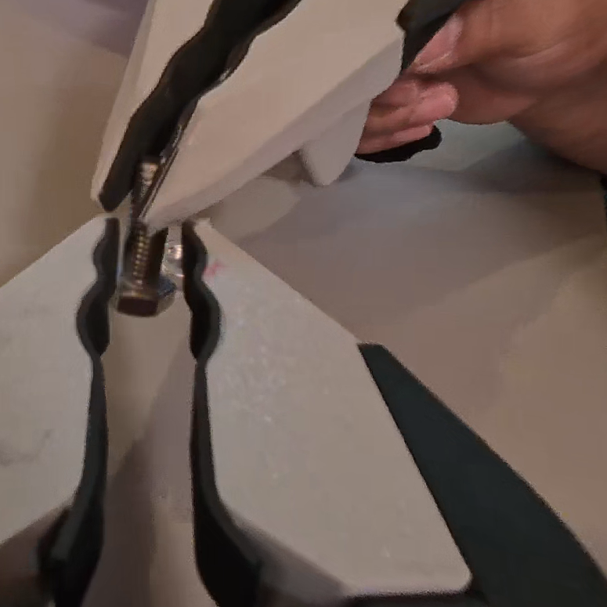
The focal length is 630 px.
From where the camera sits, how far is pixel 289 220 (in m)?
0.26

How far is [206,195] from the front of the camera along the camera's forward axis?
0.432 ft

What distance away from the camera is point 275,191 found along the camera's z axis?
27.0 cm

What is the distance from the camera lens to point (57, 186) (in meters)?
0.23

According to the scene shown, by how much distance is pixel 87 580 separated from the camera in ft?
0.47

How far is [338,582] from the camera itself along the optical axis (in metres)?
0.07

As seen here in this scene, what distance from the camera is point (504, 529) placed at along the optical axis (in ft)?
0.25

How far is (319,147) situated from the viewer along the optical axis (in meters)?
0.16
